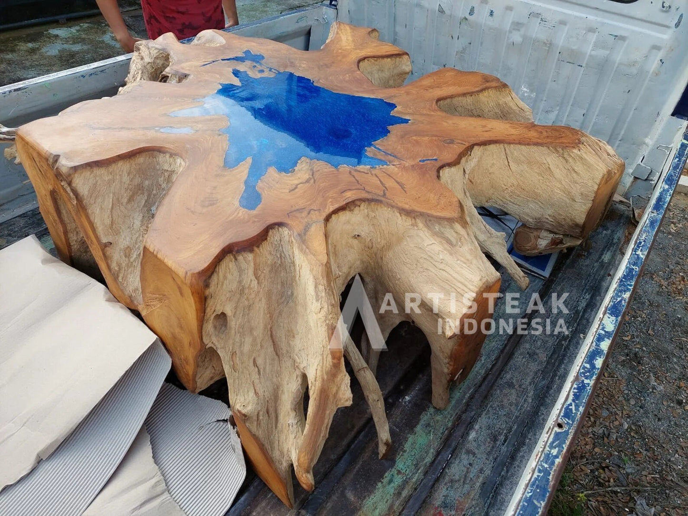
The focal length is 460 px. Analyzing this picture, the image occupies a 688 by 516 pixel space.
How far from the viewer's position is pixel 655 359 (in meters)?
1.98

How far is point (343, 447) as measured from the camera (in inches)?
48.5

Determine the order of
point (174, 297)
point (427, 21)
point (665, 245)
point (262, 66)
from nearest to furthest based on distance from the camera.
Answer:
1. point (174, 297)
2. point (262, 66)
3. point (427, 21)
4. point (665, 245)

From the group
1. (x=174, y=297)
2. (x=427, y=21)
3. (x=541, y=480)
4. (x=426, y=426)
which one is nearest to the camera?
(x=541, y=480)

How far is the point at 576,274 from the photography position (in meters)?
1.67

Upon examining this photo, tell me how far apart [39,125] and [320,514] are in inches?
47.8

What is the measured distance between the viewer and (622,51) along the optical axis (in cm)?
158

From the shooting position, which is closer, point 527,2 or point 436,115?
point 436,115

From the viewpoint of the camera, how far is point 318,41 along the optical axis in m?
2.54

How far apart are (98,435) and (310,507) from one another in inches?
20.6

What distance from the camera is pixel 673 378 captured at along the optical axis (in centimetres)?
191

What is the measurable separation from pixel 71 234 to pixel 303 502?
1043 millimetres

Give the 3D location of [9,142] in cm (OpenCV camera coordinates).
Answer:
(-105, -36, 145)

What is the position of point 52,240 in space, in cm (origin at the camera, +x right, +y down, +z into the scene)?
(-114, -7, 181)

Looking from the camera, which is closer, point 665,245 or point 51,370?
point 51,370

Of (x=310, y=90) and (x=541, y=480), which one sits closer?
(x=541, y=480)

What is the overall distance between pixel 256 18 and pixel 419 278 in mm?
4259

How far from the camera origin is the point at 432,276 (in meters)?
1.04

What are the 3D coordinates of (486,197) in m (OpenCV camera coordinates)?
(0.44, -0.19, 1.43)

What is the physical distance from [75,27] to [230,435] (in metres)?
4.61

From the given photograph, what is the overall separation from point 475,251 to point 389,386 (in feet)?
1.76

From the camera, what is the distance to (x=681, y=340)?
206 cm

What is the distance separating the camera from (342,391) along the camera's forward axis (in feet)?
3.20
